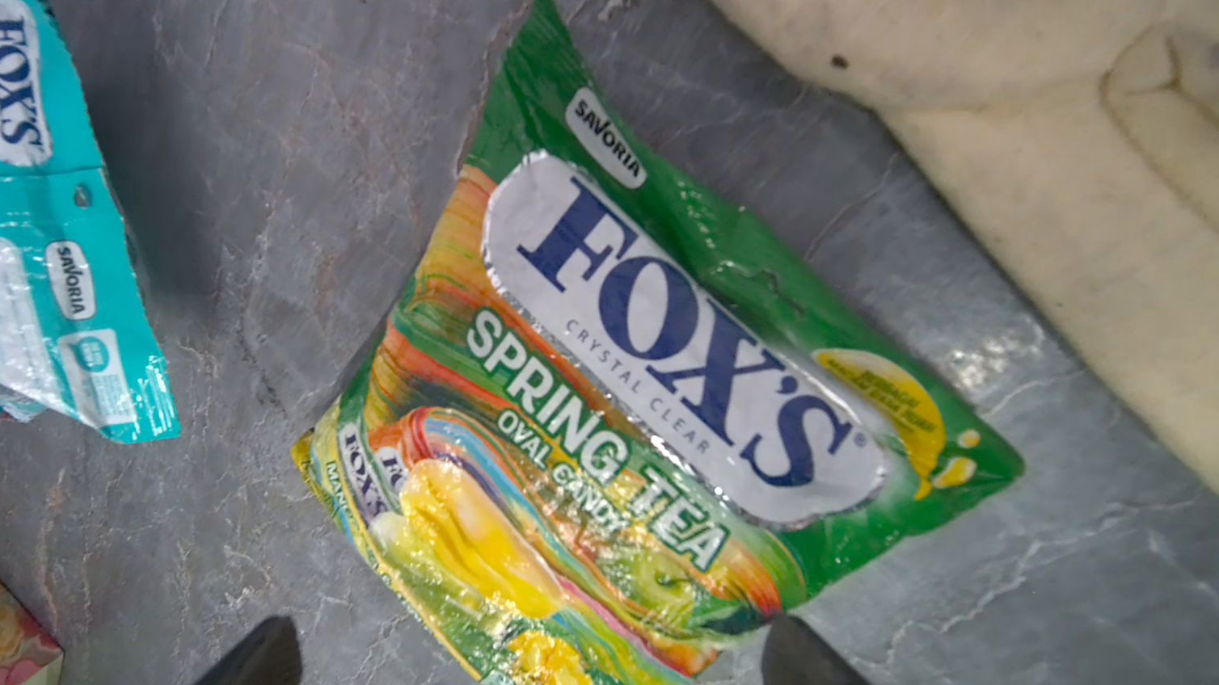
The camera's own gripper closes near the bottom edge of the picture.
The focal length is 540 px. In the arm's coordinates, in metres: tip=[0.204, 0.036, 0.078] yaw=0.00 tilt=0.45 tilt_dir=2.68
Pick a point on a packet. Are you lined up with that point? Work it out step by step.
Packet: at (626, 440)
Going straight down, the gripper lands at: (581, 533)
Offset right in the image ≈ 0.009 m
Offset up in the image ≈ 0.022 m
Image right, in the arm's axes = (cos(yaw), sin(yaw)) = (cos(0.00), sin(0.00)) = (1.000, 0.000)
Image up, in the arm's axes = (-sin(yaw), cos(yaw)) = (0.000, 1.000)
Move = offset right × image right + offset up × image up = 0.009 × (1.000, 0.000) + 0.022 × (0.000, 1.000) = (0.009, 0.022) m
Target = tip + move = (0.204, 0.036) + (0.009, 0.022) = (0.213, 0.058) m
Distance to move = √(0.009² + 0.022²) = 0.024 m
Lined up (within 0.02 m)? 0.024 ≥ 0.02, so no
